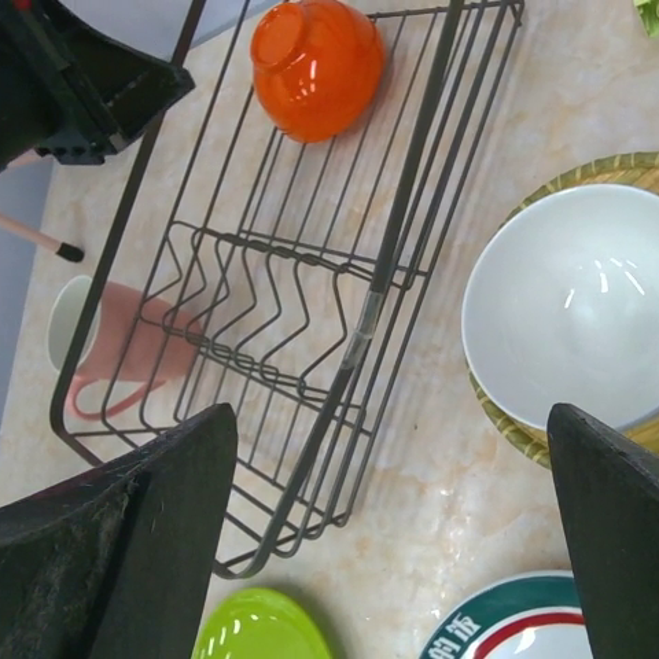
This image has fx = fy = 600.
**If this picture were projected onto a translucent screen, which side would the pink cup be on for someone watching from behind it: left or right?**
Right.

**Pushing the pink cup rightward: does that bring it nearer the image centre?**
Yes.

